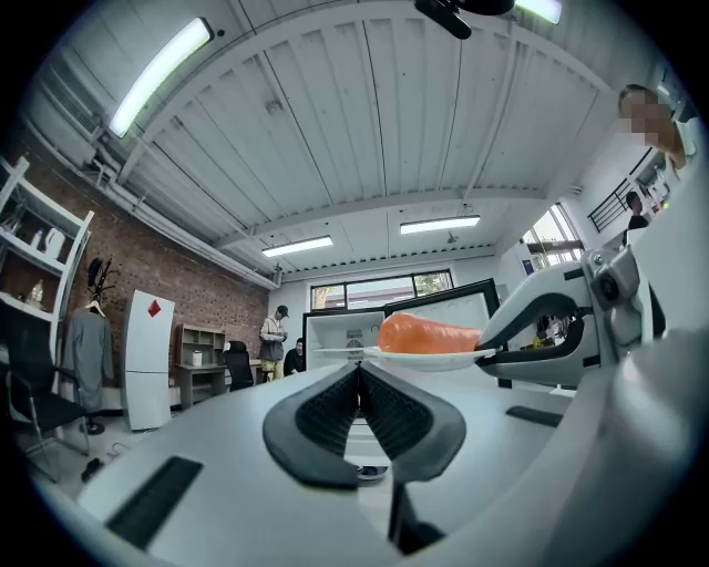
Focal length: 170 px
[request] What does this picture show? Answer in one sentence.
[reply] A fisheye view of a room with a brick wall and a ribbed white ceiling, where robot grippers are at a white table and a few people are in the background.
[request] Roughly how far is pixel x=489, y=332 from pixel x=453, y=204 in the actual scene, in metres? Digits only.
[reply] 2.69
[request] Please estimate how far pixel x=470, y=224 lies from the plate at x=427, y=360. Measure in metres. Digits only.
[reply] 2.72
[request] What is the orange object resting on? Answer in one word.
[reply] Plate
[request] Which object lies further away from the lens, pixel x=489, y=187 or the plate at x=427, y=360?
[reply] pixel x=489, y=187
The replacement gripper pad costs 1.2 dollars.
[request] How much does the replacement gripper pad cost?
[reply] The replacement gripper pad costs 1.2 dollars.
[request] If I'm looking through this camera, how far away is pixel x=453, y=204, in metres? Digits only.
[reply] 2.14
